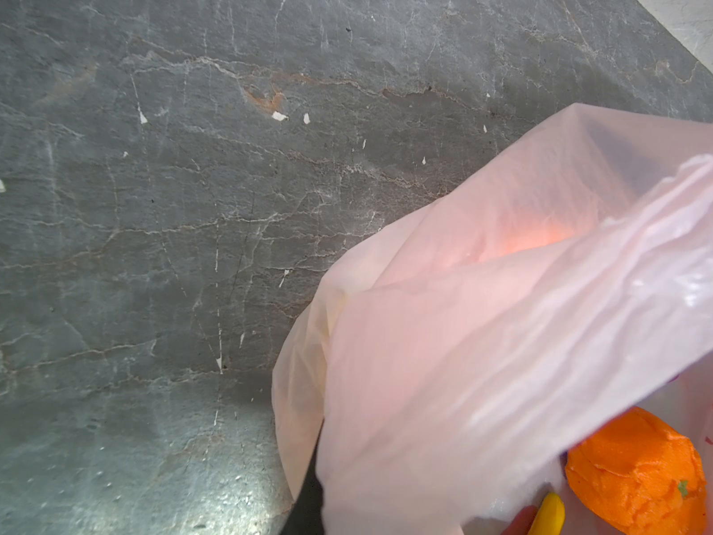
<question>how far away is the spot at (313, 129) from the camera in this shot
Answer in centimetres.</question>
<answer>15.4</answer>
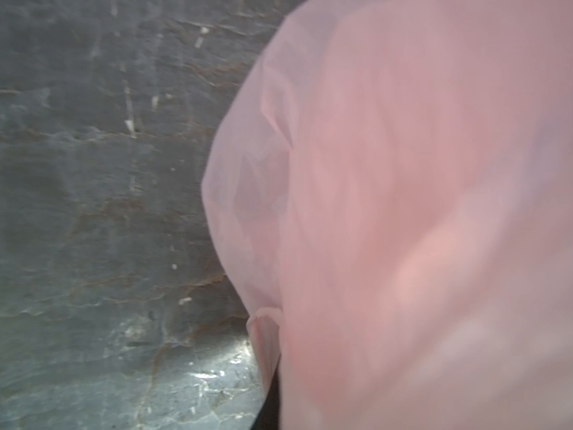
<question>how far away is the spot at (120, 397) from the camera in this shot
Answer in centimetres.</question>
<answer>10.6</answer>
